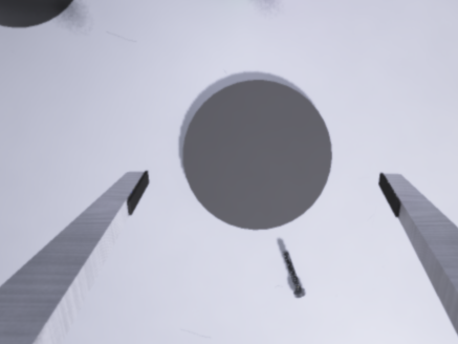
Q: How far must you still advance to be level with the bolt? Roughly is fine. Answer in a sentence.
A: The along-axis distance from the fingertips to the bolt works out to 3 cm.
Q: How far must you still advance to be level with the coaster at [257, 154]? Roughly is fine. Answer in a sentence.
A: The along-axis distance from the fingertips to the coaster works out to 6 cm.
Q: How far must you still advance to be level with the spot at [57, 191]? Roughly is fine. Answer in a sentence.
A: The along-axis distance from the fingertips to the spot at [57, 191] works out to 5 cm.
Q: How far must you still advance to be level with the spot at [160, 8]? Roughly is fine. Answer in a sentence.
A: The along-axis distance from the fingertips to the spot at [160, 8] works out to 10 cm.
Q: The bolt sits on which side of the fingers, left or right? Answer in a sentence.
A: For alignment with the bolt, the direction of travel is right.
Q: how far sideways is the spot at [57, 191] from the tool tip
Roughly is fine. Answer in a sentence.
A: Laterally, the spot at [57, 191] lies away from the gripper tips by 12 cm left.
